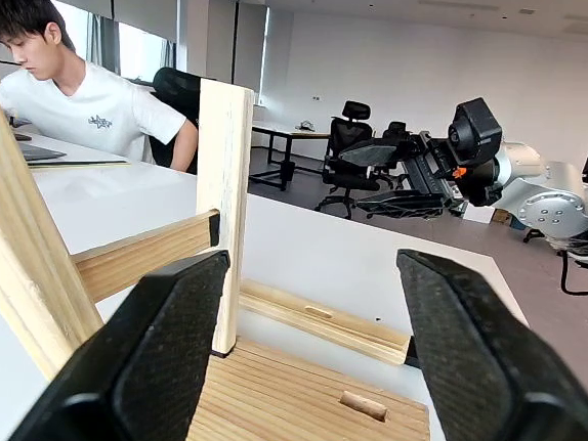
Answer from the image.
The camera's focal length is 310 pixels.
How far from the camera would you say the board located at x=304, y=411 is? The depth of the board located at x=304, y=411 is 8.0 inches.
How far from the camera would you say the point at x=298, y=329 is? The depth of the point at x=298, y=329 is 12.4 inches.
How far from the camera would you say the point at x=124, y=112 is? The depth of the point at x=124, y=112 is 41.1 inches.
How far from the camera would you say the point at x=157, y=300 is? The depth of the point at x=157, y=300 is 2.6 inches.
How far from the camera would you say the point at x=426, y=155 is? The depth of the point at x=426, y=155 is 13.0 inches.
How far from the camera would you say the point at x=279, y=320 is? The depth of the point at x=279, y=320 is 12.7 inches.
